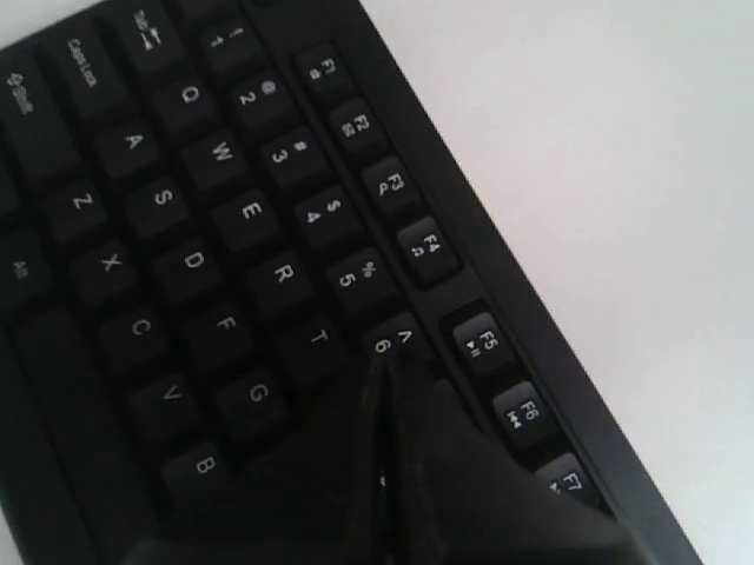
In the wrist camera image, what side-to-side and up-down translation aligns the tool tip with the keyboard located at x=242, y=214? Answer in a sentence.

Shift it 36 mm to the left and 31 mm up.

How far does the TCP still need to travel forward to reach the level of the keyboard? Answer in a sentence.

It's 46 mm.

